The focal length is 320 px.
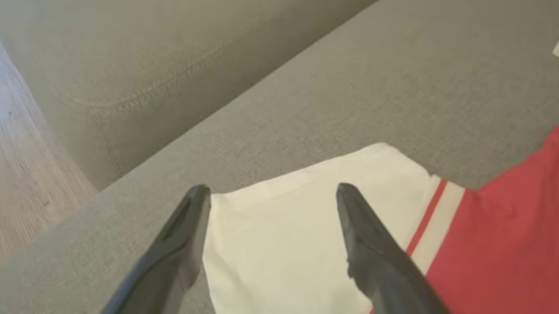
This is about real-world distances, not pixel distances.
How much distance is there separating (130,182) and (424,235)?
206 mm

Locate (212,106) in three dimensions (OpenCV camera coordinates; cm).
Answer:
(-8.1, -6.1, 38.9)

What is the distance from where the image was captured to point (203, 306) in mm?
171

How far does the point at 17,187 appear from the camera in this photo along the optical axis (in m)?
0.699

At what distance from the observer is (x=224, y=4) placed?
0.403 meters

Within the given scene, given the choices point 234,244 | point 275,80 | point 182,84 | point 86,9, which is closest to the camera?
point 234,244

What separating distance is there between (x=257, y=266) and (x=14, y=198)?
76.4cm

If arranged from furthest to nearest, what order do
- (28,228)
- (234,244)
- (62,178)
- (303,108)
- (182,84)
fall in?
(62,178) > (28,228) > (182,84) > (303,108) > (234,244)

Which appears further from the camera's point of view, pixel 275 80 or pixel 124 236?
pixel 275 80

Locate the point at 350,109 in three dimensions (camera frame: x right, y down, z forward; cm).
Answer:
(5.4, -3.7, 25.2)

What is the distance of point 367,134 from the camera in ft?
0.761

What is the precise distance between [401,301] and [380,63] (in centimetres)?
25.1

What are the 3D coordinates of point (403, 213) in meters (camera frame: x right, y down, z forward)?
(0.069, 0.032, 0.181)

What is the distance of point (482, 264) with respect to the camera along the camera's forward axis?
16.3 centimetres

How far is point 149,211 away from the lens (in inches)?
8.59

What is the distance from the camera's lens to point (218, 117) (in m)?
0.279

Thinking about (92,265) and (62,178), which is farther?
(62,178)

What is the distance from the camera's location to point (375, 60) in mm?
288

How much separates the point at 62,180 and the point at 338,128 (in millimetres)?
710

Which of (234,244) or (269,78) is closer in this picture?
(234,244)

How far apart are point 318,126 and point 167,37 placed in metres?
0.235

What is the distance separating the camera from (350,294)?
16.5cm

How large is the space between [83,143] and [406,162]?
349 mm
